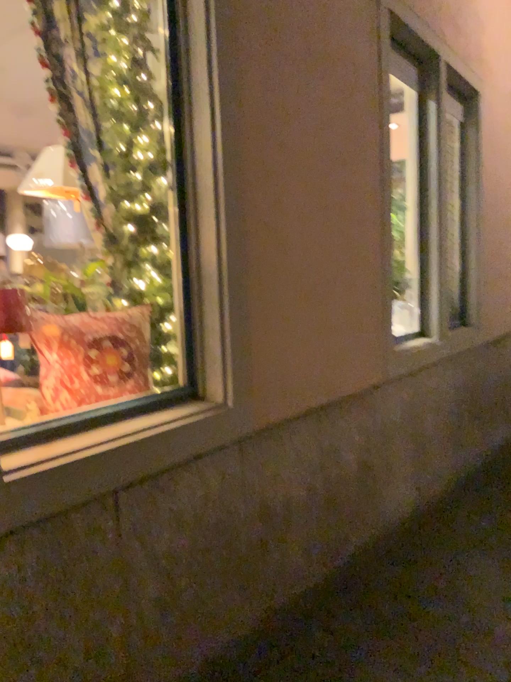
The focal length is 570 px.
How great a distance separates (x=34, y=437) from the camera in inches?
65.2

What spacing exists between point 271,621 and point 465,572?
4.01 feet

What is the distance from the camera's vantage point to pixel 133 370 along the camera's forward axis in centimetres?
208

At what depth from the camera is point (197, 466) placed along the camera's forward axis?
2.02 meters

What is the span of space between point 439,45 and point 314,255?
2582mm

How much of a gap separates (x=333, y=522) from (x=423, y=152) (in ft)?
9.29

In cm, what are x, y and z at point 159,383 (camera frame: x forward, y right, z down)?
(224, -37, 20)

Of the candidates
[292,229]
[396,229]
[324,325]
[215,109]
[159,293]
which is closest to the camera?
[215,109]

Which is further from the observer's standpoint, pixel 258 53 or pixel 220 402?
pixel 258 53

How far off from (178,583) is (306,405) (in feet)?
3.36

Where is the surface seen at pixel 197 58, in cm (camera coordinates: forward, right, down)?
(210, -21, -102)

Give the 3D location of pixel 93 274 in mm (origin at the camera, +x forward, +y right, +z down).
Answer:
(2369, -671, -246)

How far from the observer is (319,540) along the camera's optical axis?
2684 millimetres

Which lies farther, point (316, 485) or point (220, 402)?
point (316, 485)

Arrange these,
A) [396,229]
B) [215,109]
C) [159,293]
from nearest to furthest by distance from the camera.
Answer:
1. [215,109]
2. [159,293]
3. [396,229]

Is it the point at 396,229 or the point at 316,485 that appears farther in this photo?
the point at 396,229

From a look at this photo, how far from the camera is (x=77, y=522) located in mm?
1602

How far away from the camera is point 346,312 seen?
9.71 ft

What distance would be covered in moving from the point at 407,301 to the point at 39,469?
3275 millimetres

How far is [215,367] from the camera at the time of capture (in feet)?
7.18

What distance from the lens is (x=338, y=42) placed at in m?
2.85

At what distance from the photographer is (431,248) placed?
4.34 metres

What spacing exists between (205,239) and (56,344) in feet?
2.17
